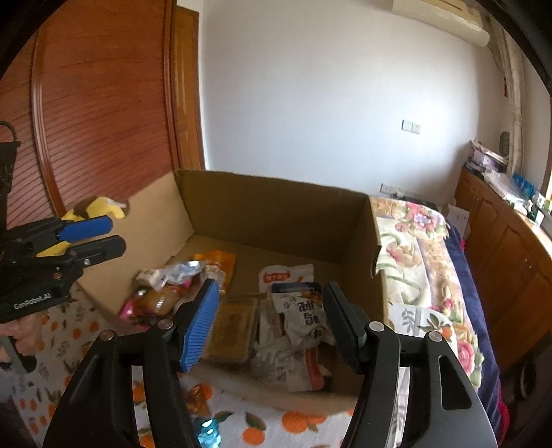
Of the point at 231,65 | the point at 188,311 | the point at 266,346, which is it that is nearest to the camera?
the point at 188,311

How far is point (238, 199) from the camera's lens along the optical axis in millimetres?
308

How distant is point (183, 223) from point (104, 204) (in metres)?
0.40

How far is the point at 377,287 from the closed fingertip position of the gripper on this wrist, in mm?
79

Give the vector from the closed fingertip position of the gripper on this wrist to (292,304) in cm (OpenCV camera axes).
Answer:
(2.3, 4.8, 9.5)

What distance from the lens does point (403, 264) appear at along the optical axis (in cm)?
66.4

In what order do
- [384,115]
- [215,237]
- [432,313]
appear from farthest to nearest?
[384,115] → [215,237] → [432,313]

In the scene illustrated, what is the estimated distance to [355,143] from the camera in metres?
1.57

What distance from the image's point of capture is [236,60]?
1.44m

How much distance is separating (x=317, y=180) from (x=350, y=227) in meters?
1.68

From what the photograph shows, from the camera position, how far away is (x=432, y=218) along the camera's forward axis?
34.21 inches

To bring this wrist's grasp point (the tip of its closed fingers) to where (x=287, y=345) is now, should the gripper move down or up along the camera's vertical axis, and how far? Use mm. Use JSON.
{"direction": "down", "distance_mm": 80}

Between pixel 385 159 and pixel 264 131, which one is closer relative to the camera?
pixel 385 159

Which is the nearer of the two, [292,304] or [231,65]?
[292,304]

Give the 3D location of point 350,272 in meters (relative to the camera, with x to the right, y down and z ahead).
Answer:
(0.098, 0.054, 0.244)

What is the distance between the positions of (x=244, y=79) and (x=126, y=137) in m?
1.31

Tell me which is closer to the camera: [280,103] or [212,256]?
[212,256]

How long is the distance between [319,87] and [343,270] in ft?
5.44

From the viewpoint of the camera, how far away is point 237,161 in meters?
2.03

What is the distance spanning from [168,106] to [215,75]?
108.5cm

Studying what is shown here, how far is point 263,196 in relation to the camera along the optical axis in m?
0.29

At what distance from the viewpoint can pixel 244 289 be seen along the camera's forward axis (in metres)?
0.28

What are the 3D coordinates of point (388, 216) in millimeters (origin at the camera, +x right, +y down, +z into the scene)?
(580, -57, 924)

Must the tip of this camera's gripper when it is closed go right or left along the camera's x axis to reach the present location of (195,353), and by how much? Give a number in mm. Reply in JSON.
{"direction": "left", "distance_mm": 31}

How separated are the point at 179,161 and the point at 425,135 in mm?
1838

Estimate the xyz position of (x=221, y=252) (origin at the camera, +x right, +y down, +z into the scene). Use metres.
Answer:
(-0.074, 0.037, 0.317)

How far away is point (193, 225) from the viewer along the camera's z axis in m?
0.37
